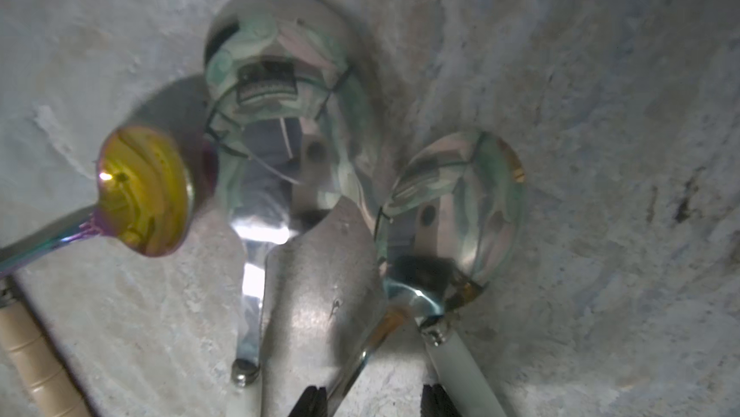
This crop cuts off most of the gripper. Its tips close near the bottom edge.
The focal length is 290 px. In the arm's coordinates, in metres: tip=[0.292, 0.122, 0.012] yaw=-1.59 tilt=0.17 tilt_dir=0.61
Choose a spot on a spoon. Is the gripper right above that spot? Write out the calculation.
Spoon: at (142, 211)
Where the gripper would land: (371, 377)
Error right in the image ≈ -0.066 m
Error up in the image ≈ 0.058 m
Image right, in the arm's axes = (cos(yaw), sin(yaw)) = (cos(-1.59), sin(-1.59)) = (-0.019, -1.000)
Image up, in the arm's axes = (-sin(yaw), cos(yaw)) = (1.000, -0.019)
Move = error right * image right + error up * image up = -0.066 * (-0.019, -1.000) + 0.058 * (1.000, -0.019) = (0.059, 0.065) m
Target = tip + move = (0.292, 0.122) + (0.059, 0.065) = (0.351, 0.187) m
Length of the move = sqrt(0.059^2 + 0.065^2) = 0.088 m
Lined up (within 0.02 m)? 0.088 >= 0.02, so no
